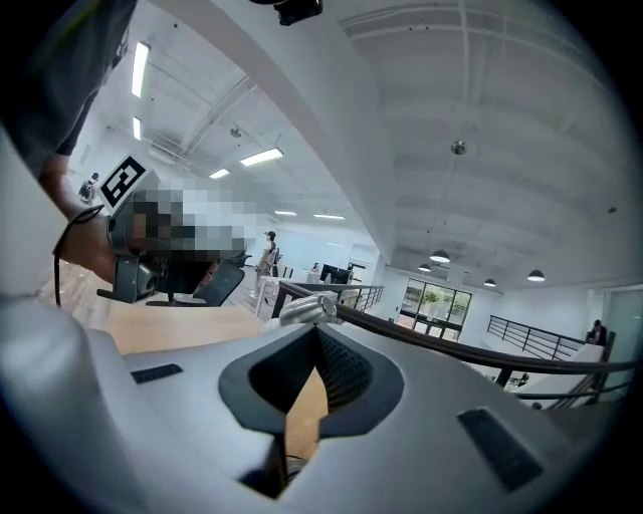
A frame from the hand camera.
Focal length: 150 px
1. Quick one: pixel (417, 193) or pixel (270, 173), which is farther out from the camera?
Pixel (270, 173)
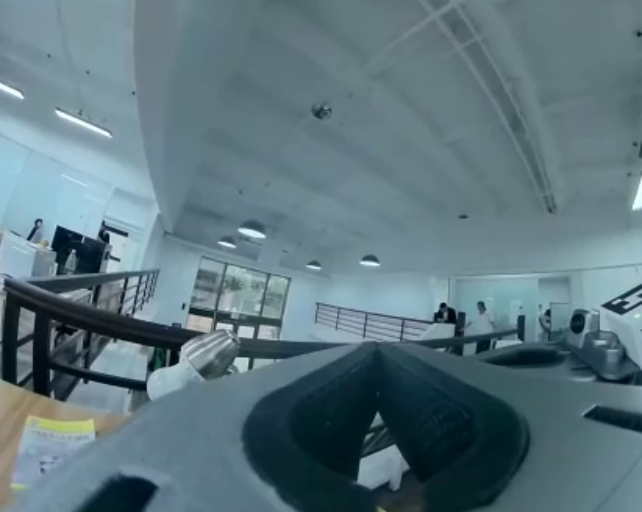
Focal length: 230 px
2. Quick one: pixel (445, 156) or pixel (225, 267), which is farther out from the camera?
Pixel (225, 267)
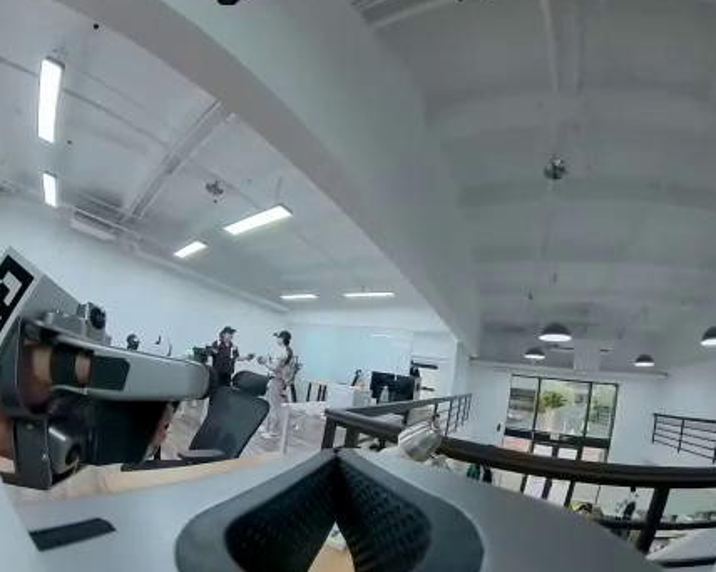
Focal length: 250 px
3. Quick one: pixel (566, 321) or pixel (156, 337), which is farther out from the camera?
Pixel (566, 321)
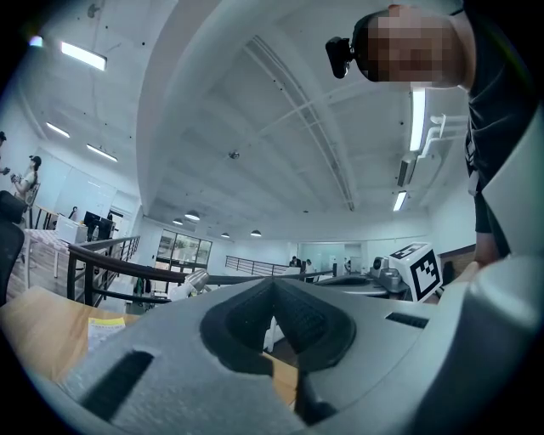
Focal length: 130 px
4. Quick one: pixel (286, 161) or pixel (279, 107), which is farther out from the camera?
Pixel (286, 161)
